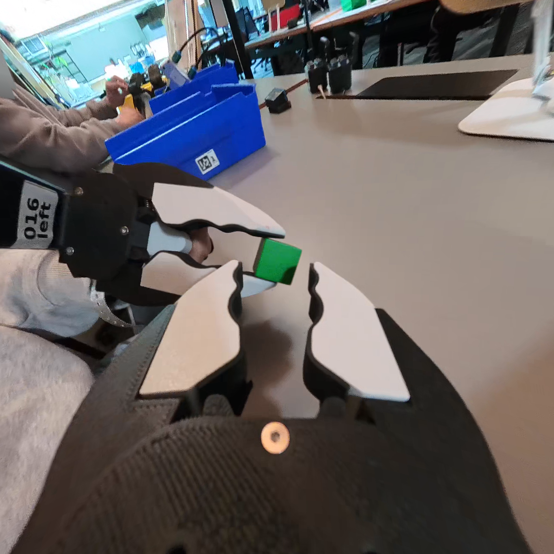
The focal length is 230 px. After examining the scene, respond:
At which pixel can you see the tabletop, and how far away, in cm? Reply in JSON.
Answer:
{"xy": [404, 209], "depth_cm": 25.8}

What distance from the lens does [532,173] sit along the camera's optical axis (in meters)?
0.24

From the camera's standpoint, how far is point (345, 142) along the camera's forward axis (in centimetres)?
40.0

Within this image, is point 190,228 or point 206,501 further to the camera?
point 190,228

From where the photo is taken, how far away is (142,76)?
99.2 cm

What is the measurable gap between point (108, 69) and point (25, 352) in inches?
251.43

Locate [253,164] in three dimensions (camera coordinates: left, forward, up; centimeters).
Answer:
(4.6, 45.4, 22.1)

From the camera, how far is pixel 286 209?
0.33 m

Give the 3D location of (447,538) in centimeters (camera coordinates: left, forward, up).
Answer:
(-2.8, 3.8, -4.3)

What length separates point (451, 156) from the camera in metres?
0.29

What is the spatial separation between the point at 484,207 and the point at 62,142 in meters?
1.02

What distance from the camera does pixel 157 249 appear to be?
0.569 feet

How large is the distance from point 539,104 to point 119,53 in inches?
261.77

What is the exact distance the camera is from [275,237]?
158mm

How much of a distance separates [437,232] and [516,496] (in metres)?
0.19

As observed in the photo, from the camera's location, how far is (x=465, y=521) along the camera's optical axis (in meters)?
0.04

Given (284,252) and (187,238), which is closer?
(284,252)

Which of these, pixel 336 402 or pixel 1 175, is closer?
pixel 336 402
